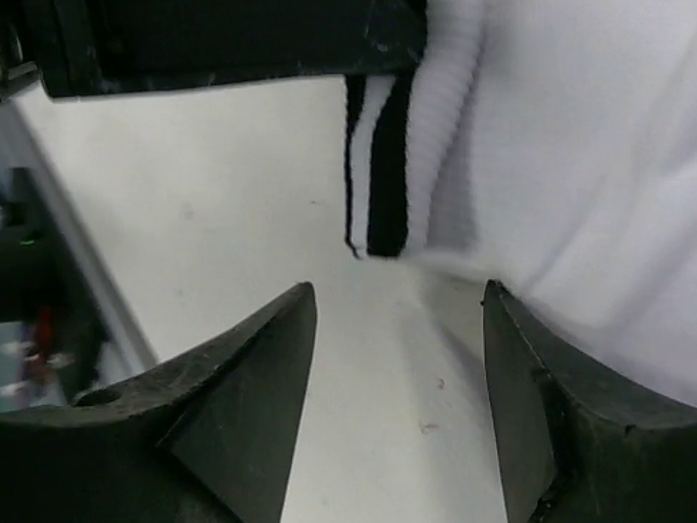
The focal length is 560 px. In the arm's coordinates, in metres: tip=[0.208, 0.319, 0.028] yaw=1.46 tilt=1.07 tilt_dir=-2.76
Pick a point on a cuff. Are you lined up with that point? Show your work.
Cuff: pixel (406, 134)
Going straight down, the gripper lands at: (446, 294)
Error right in the image ~ 0.003 m
Error up in the image ~ 0.044 m
Image right, in the arm's axes = (cos(yaw), sin(yaw)) = (cos(1.46), sin(1.46)) = (0.111, 0.994)
Image up, in the arm's axes = (-sin(yaw), cos(yaw)) = (-0.994, 0.111)
Move = error right * image right + error up * image up = 0.003 * (0.111, 0.994) + 0.044 * (-0.994, 0.111) = (-0.043, 0.008) m
New position = tip + move = (0.208, 0.319) + (-0.043, 0.008) = (0.165, 0.327) m
Length of the move = sqrt((-0.043)**2 + 0.008**2) = 0.044 m
Lined up (within 0.02 m)? 0.044 >= 0.02, so no
